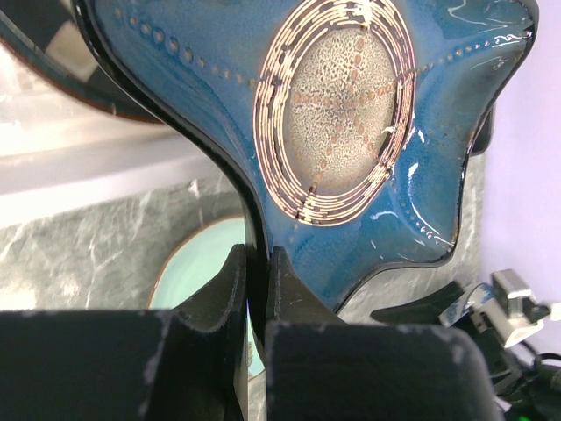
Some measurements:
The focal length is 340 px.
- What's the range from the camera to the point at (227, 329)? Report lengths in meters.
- ~0.063 meters
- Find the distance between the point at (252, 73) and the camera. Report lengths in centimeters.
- ~12.2 centimeters
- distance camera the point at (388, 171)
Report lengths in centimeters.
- ~18.7 centimeters
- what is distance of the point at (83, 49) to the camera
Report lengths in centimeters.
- ~19.2 centimeters
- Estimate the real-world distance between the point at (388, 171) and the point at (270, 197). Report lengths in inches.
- ~3.1 inches
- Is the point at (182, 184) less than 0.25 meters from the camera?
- no
